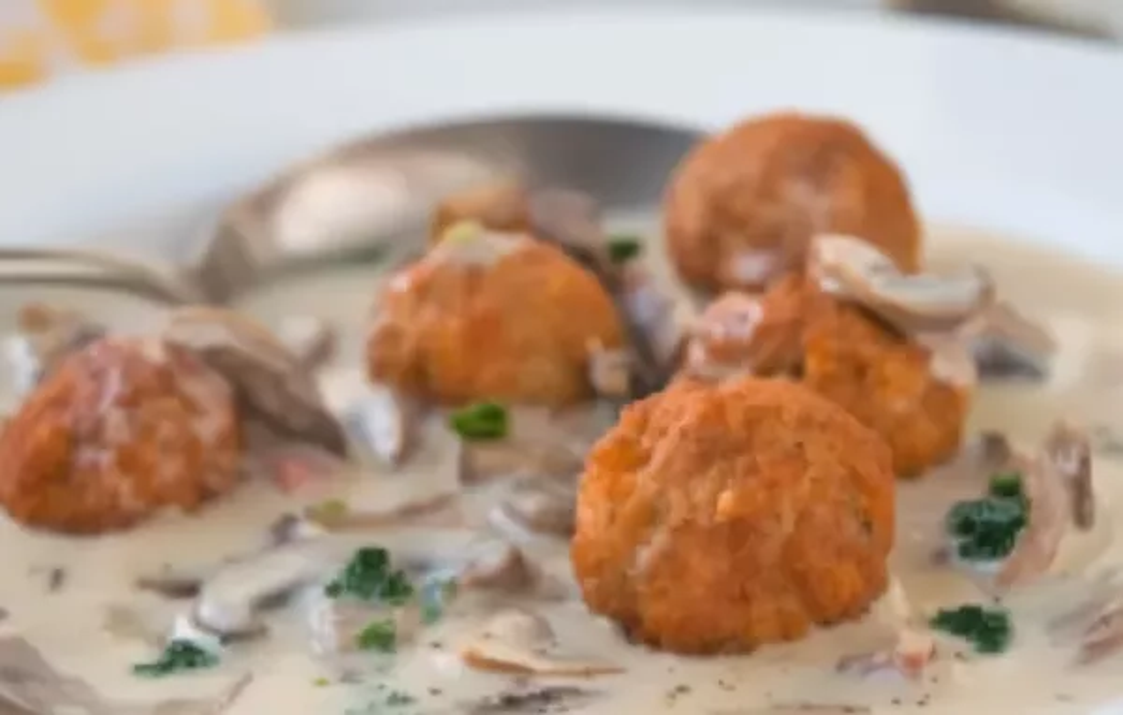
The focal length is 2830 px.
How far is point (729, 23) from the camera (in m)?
0.407
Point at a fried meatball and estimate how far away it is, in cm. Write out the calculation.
Pixel: (732, 517)
Endpoints: (571, 547), (893, 491)
Apparent span = √((893 − 571)² + (547 − 491)²) = 327 px
Actual span ≈ 3.1 cm
Depth = focal length × actual span ÷ apparent span = 2830 × 3.1 ÷ 327 = 26.8 cm
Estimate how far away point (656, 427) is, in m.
0.273
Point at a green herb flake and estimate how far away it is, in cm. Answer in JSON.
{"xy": [371, 579], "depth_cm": 28.0}
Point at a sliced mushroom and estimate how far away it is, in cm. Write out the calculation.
Pixel: (259, 373)
Endpoints: (178, 309), (345, 448)
Apparent span = √((345 − 178)² + (448 − 309)²) = 217 px
Actual span ≈ 2.4 cm
Depth = focal length × actual span ÷ apparent span = 2830 × 2.4 ÷ 217 = 31.3 cm
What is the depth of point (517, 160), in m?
0.380
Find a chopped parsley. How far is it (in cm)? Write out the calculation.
Pixel: (991, 521)
Endpoints: (959, 556), (1020, 476)
Apparent span = √((1020 − 959)² + (556 − 476)²) = 101 px
Actual span ≈ 1.0 cm
Depth = focal length × actual span ÷ apparent span = 2830 × 1.0 ÷ 101 = 28.0 cm
